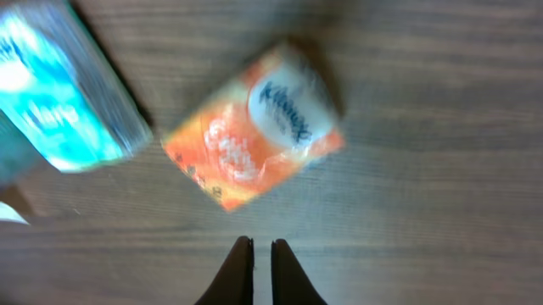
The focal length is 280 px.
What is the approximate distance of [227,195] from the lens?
0.14 m

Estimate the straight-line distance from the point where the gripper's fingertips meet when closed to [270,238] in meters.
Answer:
0.10

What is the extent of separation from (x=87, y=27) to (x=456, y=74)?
172 millimetres

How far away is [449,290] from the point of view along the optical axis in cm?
19.9

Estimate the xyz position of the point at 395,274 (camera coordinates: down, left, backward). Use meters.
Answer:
(0.089, -0.092, -0.198)

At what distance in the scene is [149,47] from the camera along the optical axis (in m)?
0.13

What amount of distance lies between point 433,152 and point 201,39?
129 millimetres

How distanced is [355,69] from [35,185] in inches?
9.17

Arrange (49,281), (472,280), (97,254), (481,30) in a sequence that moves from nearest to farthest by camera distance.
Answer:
(481,30) → (472,280) → (97,254) → (49,281)

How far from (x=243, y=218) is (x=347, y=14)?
13.6 cm

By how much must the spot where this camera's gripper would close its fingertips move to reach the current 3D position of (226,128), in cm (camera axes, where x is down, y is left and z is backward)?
(-4.5, 1.8, -2.3)

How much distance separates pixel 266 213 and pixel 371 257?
80 millimetres

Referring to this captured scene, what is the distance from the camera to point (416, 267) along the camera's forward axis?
19.1 centimetres

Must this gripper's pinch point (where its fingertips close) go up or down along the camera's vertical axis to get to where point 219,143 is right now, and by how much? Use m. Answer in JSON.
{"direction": "up", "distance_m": 0.038}

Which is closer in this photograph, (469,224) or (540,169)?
(540,169)

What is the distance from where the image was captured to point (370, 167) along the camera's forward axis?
0.499 feet

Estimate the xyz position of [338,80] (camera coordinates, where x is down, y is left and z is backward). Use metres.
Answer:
(-0.033, -0.032, -0.129)

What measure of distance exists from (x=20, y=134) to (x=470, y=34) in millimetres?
215

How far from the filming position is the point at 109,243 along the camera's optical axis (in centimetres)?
22.8

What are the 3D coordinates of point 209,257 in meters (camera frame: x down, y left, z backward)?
(0.085, 0.048, -0.219)

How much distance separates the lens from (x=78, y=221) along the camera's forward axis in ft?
0.71

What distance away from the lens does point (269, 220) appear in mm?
186

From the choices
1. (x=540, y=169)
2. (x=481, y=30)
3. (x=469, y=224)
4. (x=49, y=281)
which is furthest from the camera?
(x=49, y=281)

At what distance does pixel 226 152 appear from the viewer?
124 mm

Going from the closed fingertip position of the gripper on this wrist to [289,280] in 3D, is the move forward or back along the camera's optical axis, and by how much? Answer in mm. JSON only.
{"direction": "back", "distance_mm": 31}

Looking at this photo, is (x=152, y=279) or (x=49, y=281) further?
(x=49, y=281)

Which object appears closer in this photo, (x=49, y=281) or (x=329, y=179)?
(x=329, y=179)
